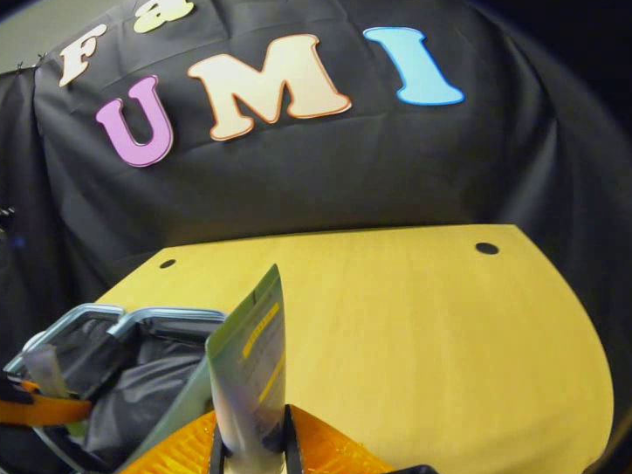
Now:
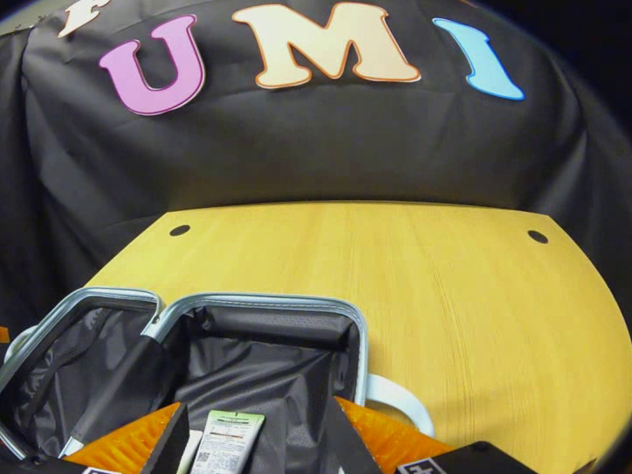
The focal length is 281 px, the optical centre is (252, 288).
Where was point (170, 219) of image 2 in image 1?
[163, 254]
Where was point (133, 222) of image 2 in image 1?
[136, 256]
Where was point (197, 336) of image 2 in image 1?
[148, 338]
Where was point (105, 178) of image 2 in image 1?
[112, 219]
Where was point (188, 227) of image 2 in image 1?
[174, 261]
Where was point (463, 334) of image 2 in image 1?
[355, 343]
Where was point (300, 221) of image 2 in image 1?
[257, 252]
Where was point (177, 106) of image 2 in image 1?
[157, 159]
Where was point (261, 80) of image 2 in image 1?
[214, 134]
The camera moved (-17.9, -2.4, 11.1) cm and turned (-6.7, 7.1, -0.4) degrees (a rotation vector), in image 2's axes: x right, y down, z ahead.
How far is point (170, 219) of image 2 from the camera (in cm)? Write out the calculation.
Match in image 1: (163, 254)
Lens distortion: too large to triangulate
Estimated depth ~ 73.1 cm
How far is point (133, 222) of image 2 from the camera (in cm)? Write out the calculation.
Match in image 1: (136, 256)
Lens distortion: too large to triangulate
Estimated depth ~ 76.5 cm
